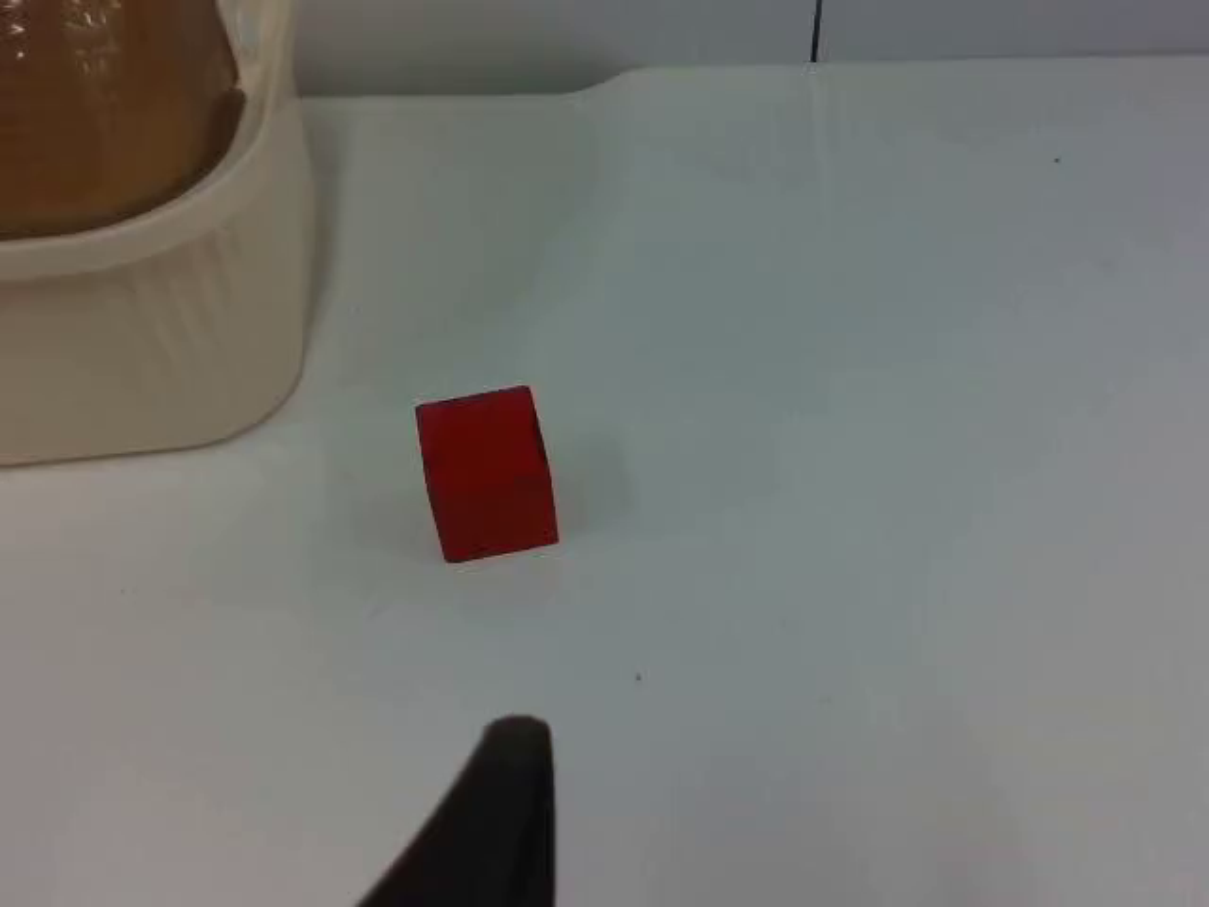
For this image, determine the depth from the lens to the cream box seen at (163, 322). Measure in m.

It's roughly 0.474 metres from the lens.

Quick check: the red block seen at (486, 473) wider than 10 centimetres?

nope

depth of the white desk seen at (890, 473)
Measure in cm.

50.5 centimetres.

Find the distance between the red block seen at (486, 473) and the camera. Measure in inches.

Close to 17.7 inches.

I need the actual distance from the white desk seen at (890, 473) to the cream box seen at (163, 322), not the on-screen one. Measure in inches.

About 12.3 inches.

